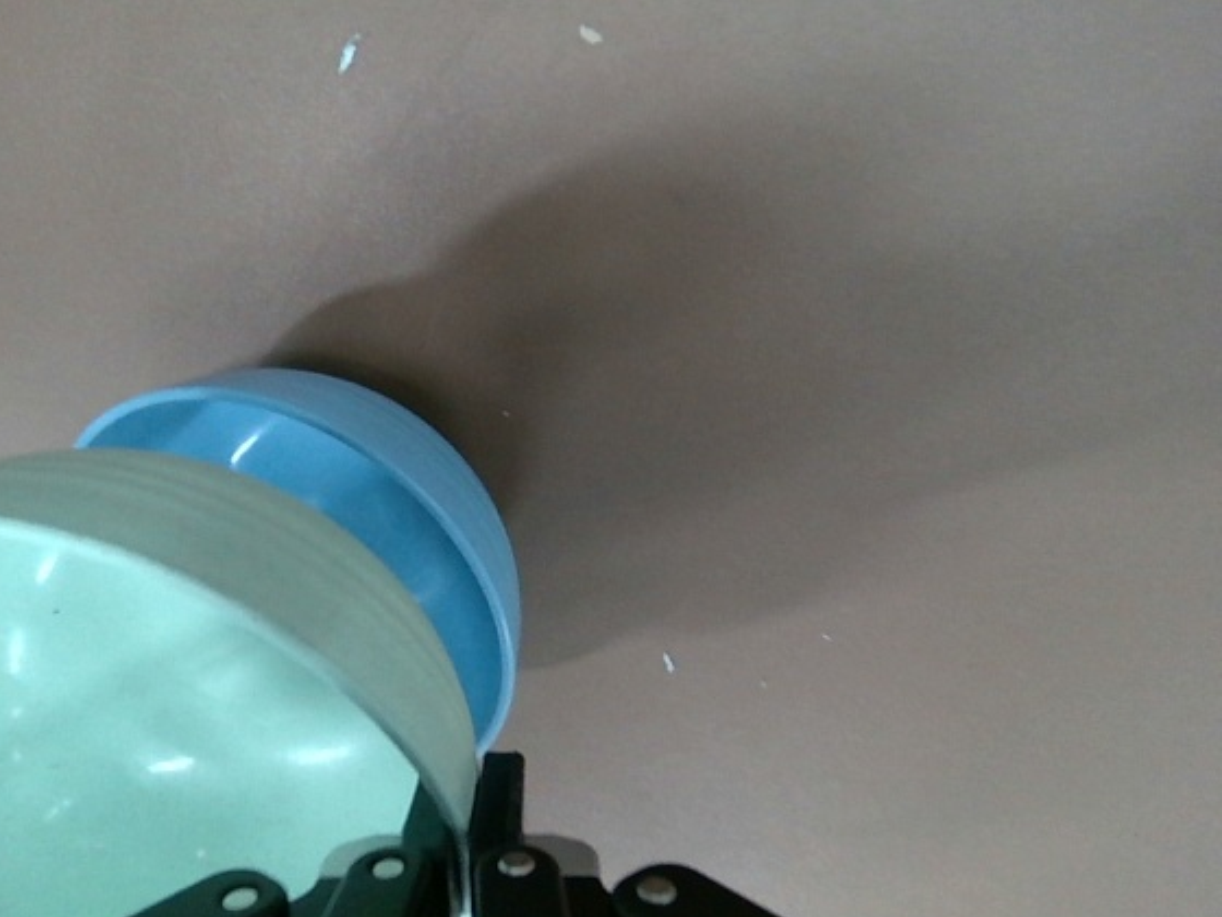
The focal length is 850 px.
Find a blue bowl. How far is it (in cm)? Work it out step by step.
Location: (424, 496)
Endpoints: (185, 384), (517, 636)
Size in the image = sqrt((517 - 185)^2 + (636 - 384)^2) = 417 px
Real size ≈ 9.9 cm
Distance = focal length * real size / size in the image = 850 * 9.9 / 417 = 20.2 cm
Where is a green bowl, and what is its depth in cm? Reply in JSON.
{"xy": [127, 677], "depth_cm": 18.3}
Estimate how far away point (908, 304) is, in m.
0.20
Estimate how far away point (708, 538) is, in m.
0.24
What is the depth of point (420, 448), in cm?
21.5
